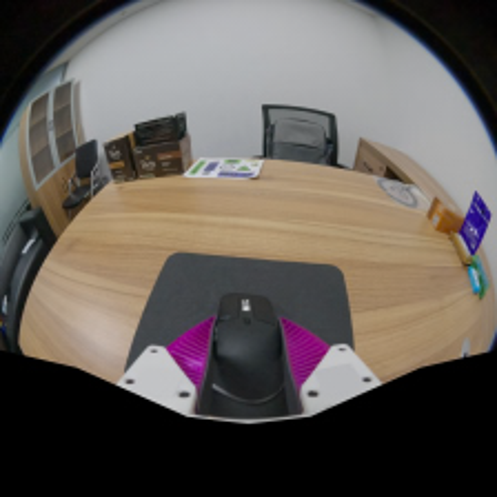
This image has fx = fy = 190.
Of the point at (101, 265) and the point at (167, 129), the point at (167, 129) is higher.
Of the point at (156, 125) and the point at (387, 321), the point at (387, 321) is lower.
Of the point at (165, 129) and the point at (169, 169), the point at (165, 129) is higher.
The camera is 213 millimeters above the tabletop.
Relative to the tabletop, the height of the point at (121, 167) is 53 millimeters.
